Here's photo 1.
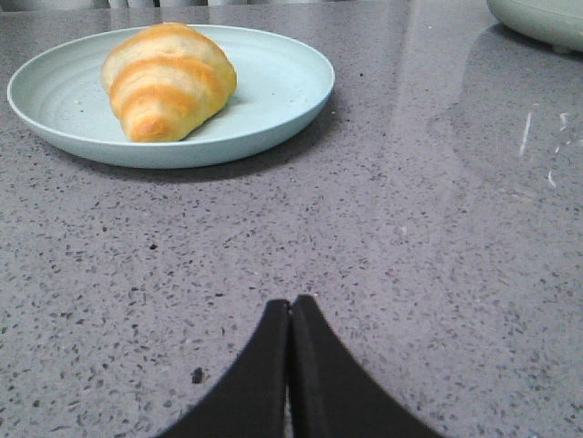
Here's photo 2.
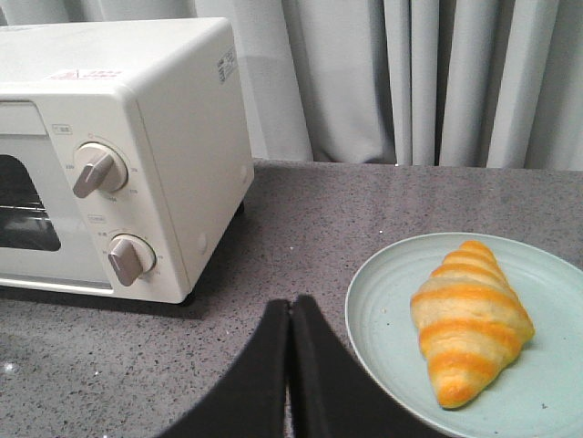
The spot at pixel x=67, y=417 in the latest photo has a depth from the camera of 32 cm.
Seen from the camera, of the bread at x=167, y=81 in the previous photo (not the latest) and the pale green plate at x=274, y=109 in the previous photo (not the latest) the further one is the pale green plate.
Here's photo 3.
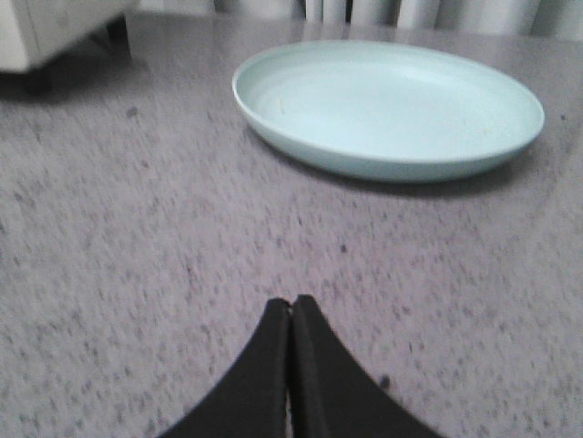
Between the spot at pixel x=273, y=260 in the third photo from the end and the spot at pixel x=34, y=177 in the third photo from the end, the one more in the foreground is the spot at pixel x=273, y=260 in the third photo from the end.
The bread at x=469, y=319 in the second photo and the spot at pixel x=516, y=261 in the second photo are 12 cm apart.
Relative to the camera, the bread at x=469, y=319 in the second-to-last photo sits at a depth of 30 cm.
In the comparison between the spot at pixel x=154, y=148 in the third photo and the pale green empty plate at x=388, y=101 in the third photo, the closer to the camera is the spot at pixel x=154, y=148 in the third photo.
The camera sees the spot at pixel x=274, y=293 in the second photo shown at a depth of 40 cm.
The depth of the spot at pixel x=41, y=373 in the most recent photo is 15 cm.
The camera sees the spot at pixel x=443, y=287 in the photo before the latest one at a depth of 33 cm.
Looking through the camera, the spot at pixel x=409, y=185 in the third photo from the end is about 24 cm away.
